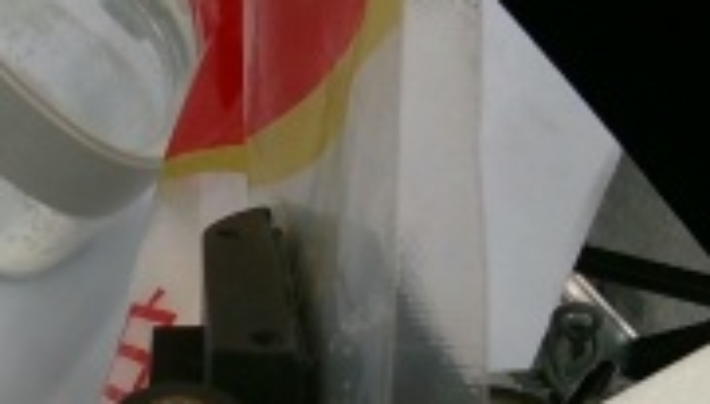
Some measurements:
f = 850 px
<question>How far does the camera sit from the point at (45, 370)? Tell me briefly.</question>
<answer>The distance between the lens and the point at (45, 370) is 26.6 cm.</answer>
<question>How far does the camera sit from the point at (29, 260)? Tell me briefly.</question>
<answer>The distance between the lens and the point at (29, 260) is 25.5 cm.</answer>
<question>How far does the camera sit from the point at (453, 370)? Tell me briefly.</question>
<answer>The distance between the lens and the point at (453, 370) is 6.9 cm.</answer>
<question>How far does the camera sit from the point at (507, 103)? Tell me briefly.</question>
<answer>The distance between the lens and the point at (507, 103) is 48.2 cm.</answer>
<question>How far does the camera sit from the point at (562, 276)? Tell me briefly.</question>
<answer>The distance between the lens and the point at (562, 276) is 46.0 cm.</answer>
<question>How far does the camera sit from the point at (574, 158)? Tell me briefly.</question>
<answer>The distance between the lens and the point at (574, 158) is 50.2 cm.</answer>
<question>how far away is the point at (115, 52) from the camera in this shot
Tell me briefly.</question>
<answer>From the viewpoint of this photo, the point at (115, 52) is 27.2 cm away.</answer>
